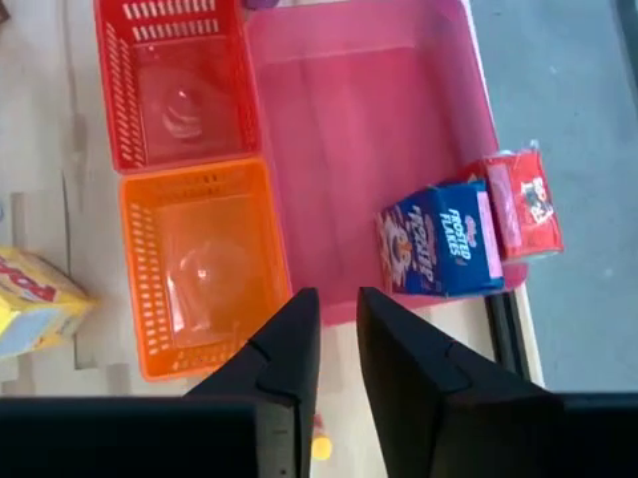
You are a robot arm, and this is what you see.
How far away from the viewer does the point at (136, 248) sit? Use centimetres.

32.2 cm

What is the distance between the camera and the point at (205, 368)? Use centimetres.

30.9 cm

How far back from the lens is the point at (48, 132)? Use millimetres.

371 mm

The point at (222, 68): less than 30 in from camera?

Yes

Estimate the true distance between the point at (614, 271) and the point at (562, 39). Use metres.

0.743 m

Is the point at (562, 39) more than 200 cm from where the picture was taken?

No

